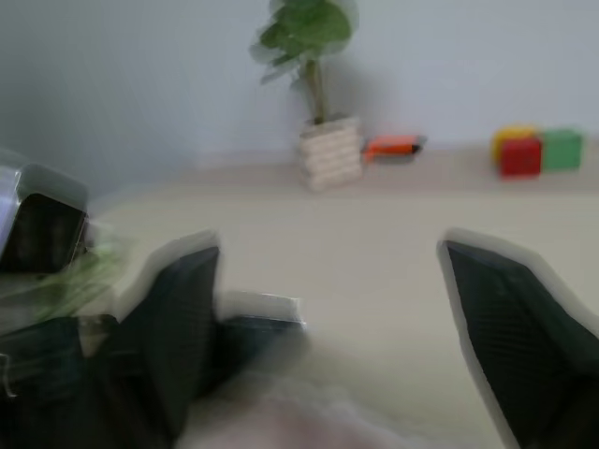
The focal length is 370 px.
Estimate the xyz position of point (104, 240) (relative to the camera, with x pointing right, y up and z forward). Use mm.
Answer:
(-218, -19, 423)

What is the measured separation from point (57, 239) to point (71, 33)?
3.136ft

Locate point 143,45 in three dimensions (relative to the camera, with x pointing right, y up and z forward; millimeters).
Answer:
(-327, 389, 795)

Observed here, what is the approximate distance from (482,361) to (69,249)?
0.142 m

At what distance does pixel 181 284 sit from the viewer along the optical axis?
0.078 meters

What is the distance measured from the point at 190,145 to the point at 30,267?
77.4 cm

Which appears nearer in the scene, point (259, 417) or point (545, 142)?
point (259, 417)

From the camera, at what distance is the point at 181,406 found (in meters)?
0.073

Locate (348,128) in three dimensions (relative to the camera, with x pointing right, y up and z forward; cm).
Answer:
(7.8, 13.8, 53.2)

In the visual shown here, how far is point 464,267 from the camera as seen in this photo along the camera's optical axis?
8.9 cm

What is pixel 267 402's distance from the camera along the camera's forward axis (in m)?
0.215

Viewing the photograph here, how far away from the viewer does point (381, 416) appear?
0.634 feet

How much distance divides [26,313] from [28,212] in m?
0.035

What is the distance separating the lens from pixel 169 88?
81.6 centimetres

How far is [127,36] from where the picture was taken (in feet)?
2.623

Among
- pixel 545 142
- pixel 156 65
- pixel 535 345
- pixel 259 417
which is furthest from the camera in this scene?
pixel 156 65

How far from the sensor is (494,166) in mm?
478

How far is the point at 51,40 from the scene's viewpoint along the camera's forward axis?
889 mm

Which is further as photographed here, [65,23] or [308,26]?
[65,23]

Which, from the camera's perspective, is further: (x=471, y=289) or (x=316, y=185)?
(x=316, y=185)

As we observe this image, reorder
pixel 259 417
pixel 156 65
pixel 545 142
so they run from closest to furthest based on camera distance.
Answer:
pixel 259 417, pixel 545 142, pixel 156 65

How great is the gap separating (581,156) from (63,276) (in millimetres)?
506

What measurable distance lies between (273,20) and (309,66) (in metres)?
0.076
